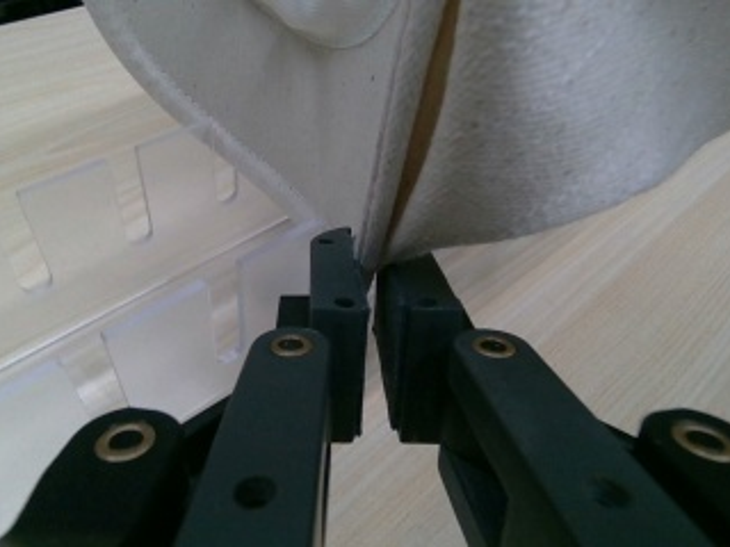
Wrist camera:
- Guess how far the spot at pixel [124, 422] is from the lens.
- 6.1 cm
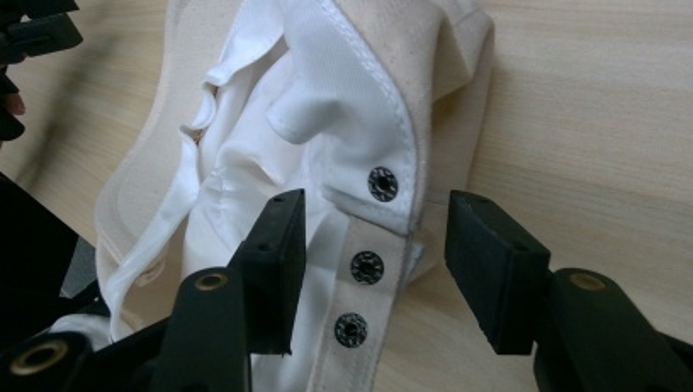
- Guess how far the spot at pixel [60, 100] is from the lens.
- 38.1 cm
